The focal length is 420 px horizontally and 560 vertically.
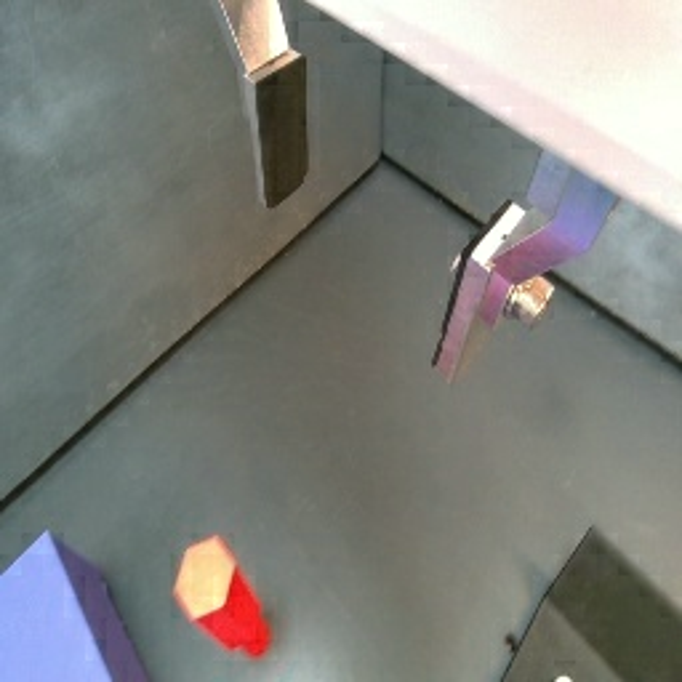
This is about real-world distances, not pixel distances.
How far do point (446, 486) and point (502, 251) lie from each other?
18.6 cm

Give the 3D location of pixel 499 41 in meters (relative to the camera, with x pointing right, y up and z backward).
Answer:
(0.027, 0.036, -0.066)

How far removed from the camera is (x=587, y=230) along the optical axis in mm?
91

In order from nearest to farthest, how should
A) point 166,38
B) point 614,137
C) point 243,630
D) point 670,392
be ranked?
point 614,137 < point 243,630 < point 670,392 < point 166,38

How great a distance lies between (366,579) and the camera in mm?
246

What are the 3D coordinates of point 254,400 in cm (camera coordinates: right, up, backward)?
(-5.8, -3.1, -30.6)

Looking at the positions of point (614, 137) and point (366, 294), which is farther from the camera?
point (366, 294)

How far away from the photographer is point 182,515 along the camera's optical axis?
0.882 feet

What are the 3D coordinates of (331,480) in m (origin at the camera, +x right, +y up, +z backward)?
(-0.001, -0.068, -0.275)

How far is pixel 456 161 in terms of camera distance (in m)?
0.382

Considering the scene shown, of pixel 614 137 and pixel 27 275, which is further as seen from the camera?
pixel 27 275

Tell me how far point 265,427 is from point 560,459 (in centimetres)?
20.0

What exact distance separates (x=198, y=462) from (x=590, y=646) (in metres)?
0.245

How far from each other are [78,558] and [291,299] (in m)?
0.199

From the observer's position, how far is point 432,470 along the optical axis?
0.275 metres

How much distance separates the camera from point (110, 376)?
0.302m

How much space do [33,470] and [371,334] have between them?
0.814ft

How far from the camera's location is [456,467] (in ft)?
0.902

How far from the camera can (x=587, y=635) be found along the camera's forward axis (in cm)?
21.9

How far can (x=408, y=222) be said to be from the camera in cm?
38.6

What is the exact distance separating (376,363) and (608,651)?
0.185 meters

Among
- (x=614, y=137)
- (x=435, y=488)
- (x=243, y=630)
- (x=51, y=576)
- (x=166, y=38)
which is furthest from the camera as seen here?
(x=166, y=38)

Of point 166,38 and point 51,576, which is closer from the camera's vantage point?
point 51,576
